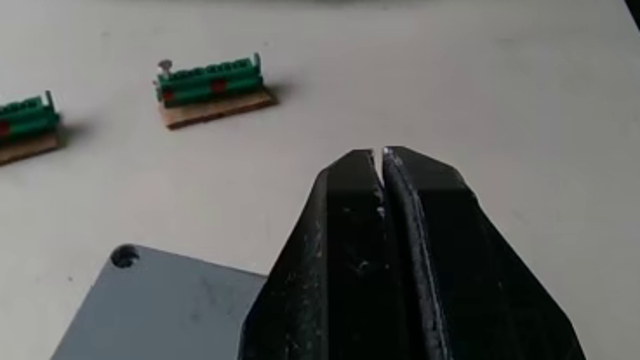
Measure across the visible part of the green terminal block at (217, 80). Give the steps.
Actual size ≈ 4.8 cm
Endpoints: (155, 85), (262, 77)
Size in the image = √((262 - 155)² + (85 - 77)²) = 107 px
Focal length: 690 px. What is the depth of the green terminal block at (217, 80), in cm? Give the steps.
Depth = focal length · actual size / size in the image = 690 · 4.8 / 107 = 31.0 cm
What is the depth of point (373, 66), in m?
0.336
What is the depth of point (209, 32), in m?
0.356
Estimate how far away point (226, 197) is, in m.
0.276
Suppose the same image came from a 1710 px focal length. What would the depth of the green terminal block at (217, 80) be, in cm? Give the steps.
Depth = focal length · actual size / size in the image = 1710 · 4.8 / 107 = 76.7 cm
